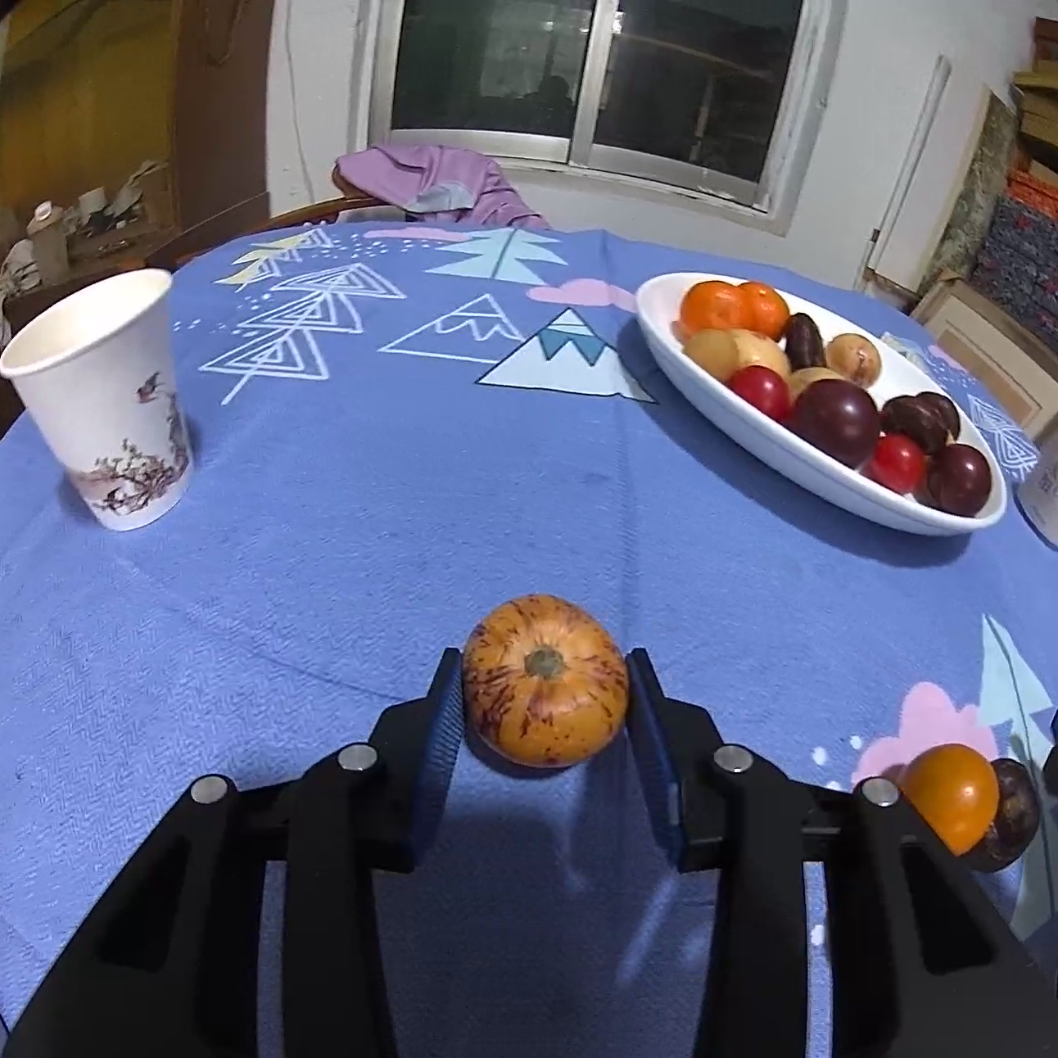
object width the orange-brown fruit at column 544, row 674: 3.6 cm
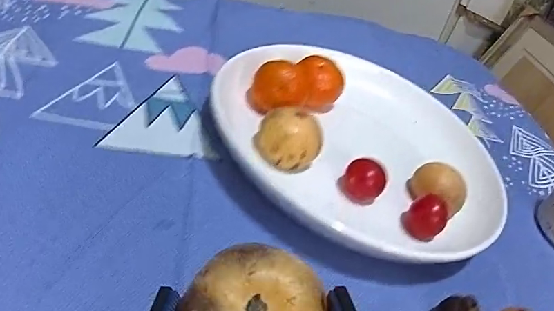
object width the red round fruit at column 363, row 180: 3.0 cm
